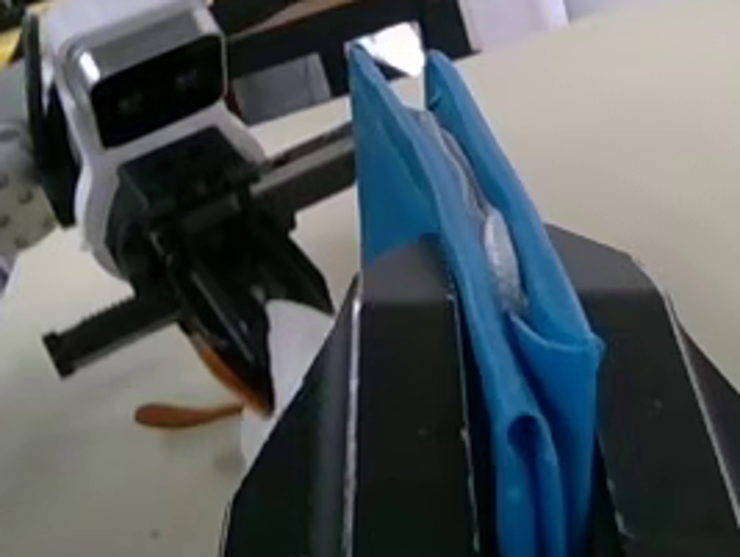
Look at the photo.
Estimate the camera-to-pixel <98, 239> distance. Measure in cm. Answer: 33.5cm.
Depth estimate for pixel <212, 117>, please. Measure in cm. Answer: 32.1cm.
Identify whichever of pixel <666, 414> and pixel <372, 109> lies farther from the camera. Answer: Pixel <372, 109>.
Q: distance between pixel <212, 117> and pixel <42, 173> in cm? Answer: 7.1cm.
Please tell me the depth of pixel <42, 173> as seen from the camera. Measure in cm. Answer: 35.7cm.
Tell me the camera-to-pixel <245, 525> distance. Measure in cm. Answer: 6.4cm.
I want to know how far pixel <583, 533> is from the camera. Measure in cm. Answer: 6.4cm.
